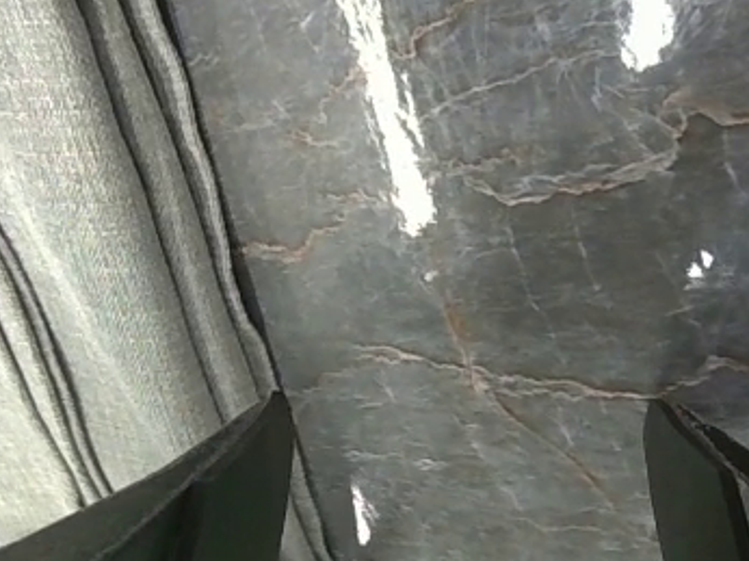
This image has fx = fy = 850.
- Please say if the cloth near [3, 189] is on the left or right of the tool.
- Easy: left.
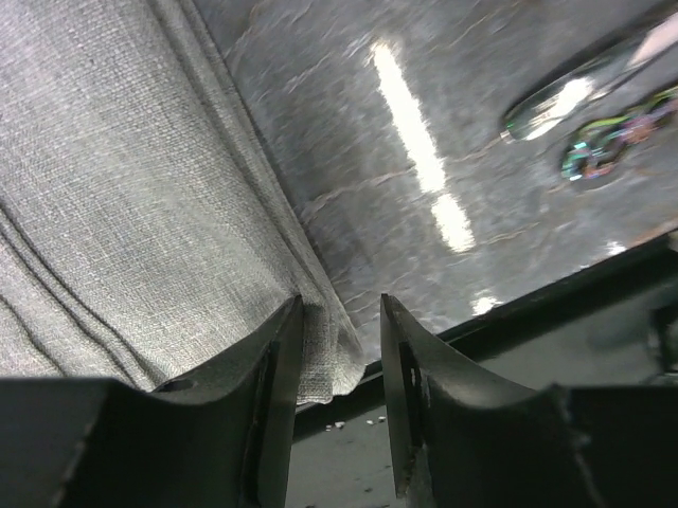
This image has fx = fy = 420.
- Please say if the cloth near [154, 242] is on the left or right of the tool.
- Easy: left.
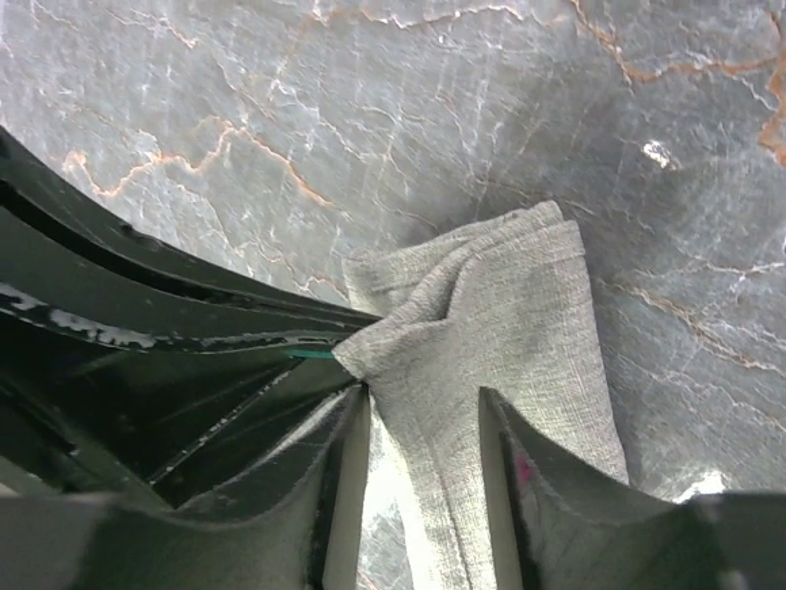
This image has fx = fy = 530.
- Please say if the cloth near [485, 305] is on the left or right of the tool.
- Easy: right.
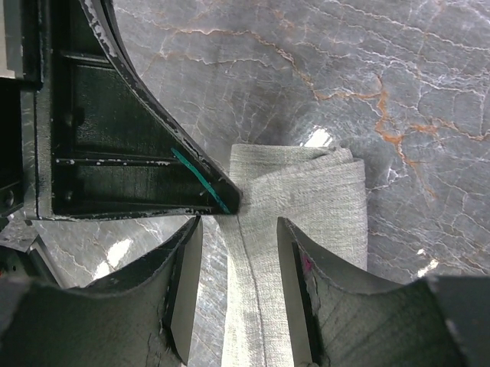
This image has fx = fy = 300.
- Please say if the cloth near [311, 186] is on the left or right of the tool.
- Easy: right.
